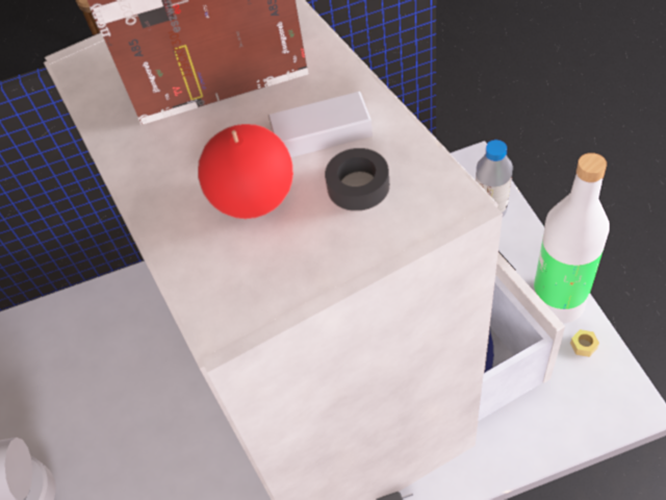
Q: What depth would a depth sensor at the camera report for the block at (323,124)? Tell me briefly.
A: That's 0.659 m.
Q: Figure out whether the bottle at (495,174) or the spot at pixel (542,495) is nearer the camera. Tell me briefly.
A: The bottle at (495,174), it seems.
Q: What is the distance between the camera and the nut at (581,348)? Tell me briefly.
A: It's 1.058 m away.
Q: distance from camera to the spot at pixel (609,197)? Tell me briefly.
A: Maybe 2.162 m.
